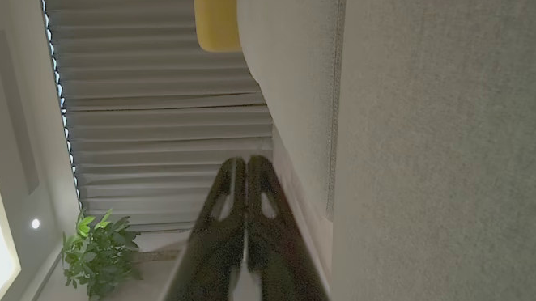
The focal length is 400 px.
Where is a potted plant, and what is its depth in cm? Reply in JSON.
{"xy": [99, 249], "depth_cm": 334.8}
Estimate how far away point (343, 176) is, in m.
0.376
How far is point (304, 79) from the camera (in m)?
0.648
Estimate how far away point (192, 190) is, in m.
4.084
